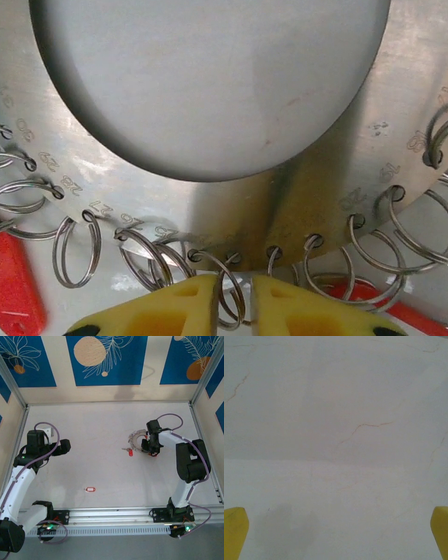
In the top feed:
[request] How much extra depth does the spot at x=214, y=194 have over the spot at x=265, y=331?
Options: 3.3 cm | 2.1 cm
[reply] 3.3 cm
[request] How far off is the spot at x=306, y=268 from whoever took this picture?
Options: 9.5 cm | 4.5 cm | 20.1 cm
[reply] 9.5 cm
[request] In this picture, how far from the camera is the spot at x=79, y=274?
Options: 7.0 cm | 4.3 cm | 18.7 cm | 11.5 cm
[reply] 11.5 cm
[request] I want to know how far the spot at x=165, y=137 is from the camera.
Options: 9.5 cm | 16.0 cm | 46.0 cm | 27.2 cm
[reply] 9.5 cm
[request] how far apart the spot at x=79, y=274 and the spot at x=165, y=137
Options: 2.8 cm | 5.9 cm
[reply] 5.9 cm
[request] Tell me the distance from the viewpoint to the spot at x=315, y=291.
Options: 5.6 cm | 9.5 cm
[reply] 9.5 cm
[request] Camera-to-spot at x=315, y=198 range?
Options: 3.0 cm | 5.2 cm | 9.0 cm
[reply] 9.0 cm
